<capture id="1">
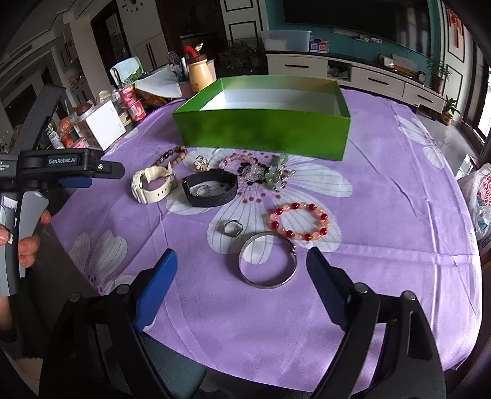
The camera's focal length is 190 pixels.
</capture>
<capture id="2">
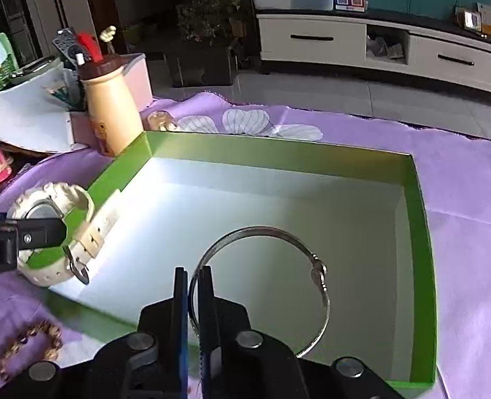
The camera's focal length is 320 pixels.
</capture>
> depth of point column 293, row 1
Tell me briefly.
Somewhere near 151.1 cm.
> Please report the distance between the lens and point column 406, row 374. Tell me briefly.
It's roughly 16.3 cm from the lens.
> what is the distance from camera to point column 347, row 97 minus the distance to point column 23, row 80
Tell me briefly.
Looks like 106.8 cm.
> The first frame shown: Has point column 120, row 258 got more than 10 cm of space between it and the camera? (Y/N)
Y.
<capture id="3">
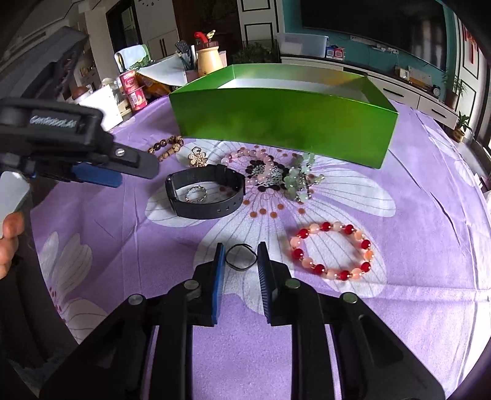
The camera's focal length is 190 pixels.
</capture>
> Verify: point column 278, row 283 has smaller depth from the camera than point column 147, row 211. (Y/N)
Y.
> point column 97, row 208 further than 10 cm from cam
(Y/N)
Y.
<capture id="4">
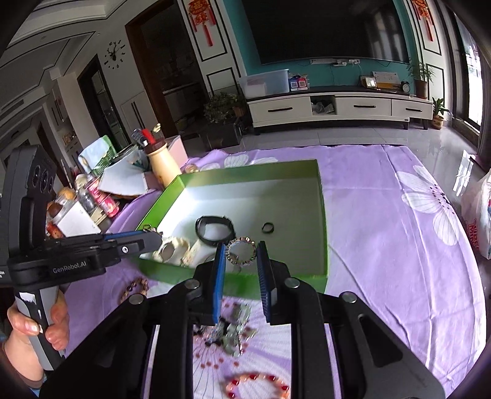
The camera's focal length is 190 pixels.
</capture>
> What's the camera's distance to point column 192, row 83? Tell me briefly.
That's 310.8 cm.
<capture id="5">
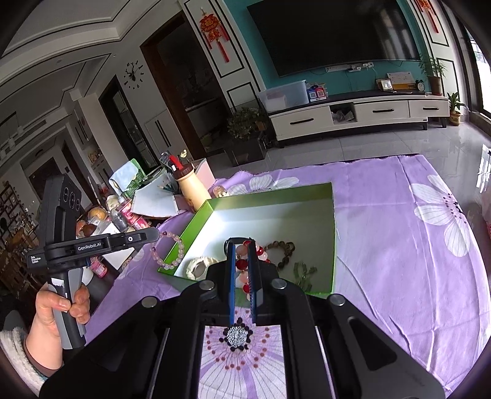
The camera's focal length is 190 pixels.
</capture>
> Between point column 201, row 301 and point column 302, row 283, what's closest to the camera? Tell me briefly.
Point column 201, row 301 is closer.
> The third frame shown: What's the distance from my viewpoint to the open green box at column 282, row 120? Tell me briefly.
Roughly 18.7 cm from the viewpoint.
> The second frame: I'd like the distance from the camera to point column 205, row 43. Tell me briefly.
The depth is 170.9 cm.
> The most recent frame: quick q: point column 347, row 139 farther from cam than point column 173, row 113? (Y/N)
N.
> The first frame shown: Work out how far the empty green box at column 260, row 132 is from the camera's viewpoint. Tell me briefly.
It's 26.1 cm away.
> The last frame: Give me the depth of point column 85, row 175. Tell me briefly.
Depth: 349.0 cm.
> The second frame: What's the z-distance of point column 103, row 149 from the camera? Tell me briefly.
Approximately 43.4 cm.
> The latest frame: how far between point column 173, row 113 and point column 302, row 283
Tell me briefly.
Roughly 280.4 cm in a straight line.
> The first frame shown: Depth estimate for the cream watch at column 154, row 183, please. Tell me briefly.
Depth: 27.8 cm.
